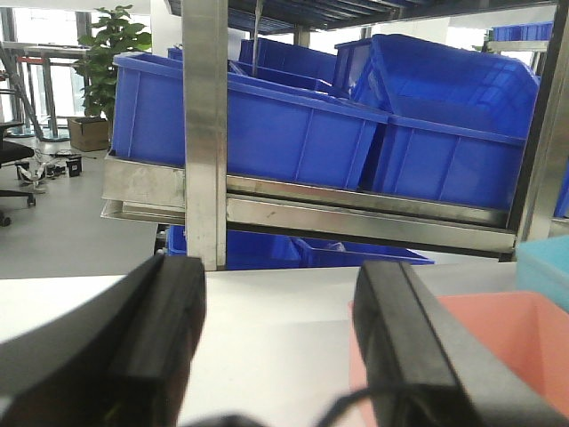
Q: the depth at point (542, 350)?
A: 48.4 cm
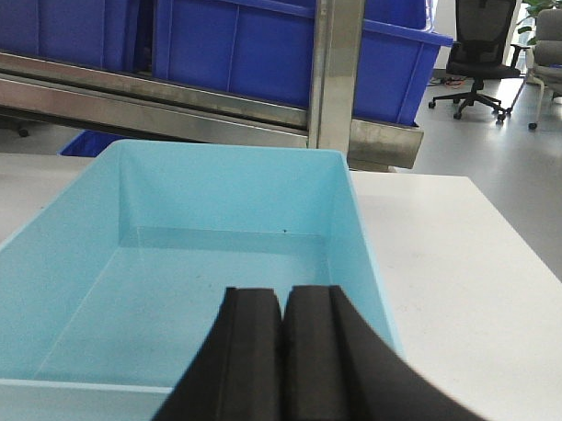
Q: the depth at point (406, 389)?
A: 7.2 cm
